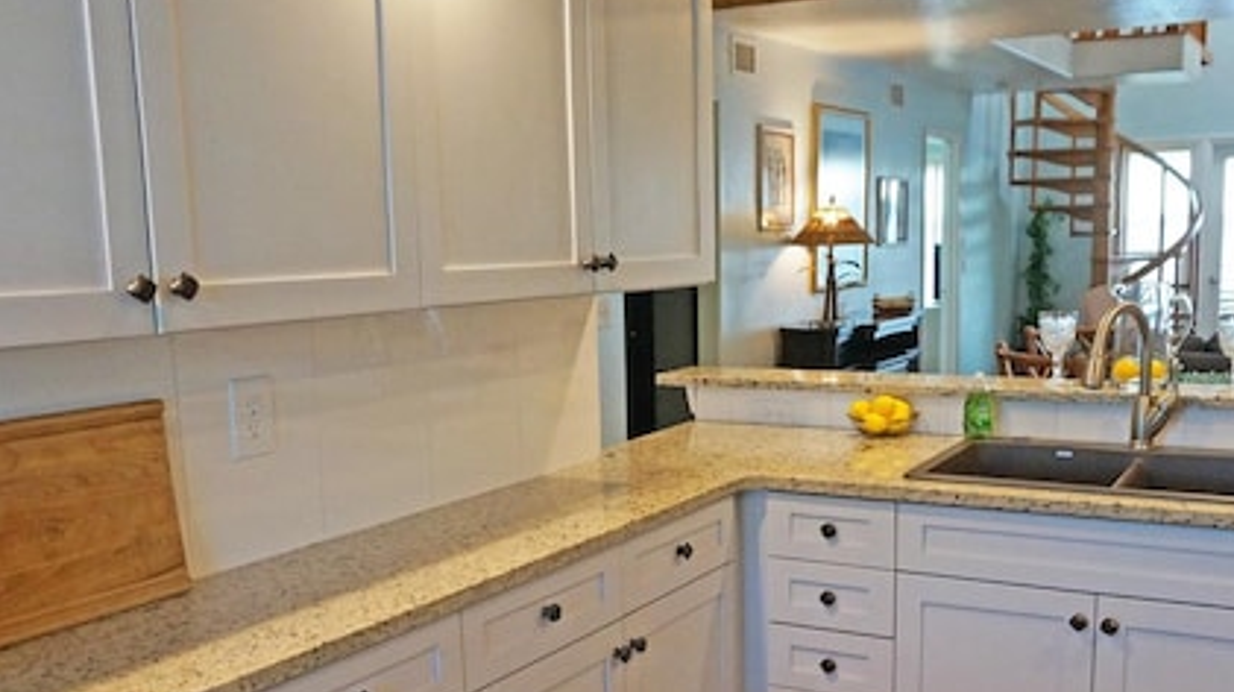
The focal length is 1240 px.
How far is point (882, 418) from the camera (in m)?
3.21
